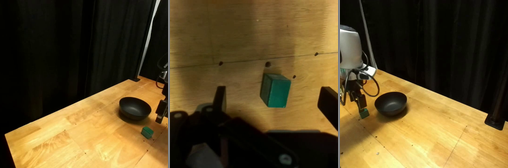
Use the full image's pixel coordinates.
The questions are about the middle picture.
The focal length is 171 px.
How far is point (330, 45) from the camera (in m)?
0.259
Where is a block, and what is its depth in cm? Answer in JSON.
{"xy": [278, 93], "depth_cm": 23.0}
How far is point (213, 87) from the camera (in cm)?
24.6
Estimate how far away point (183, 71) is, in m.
0.232
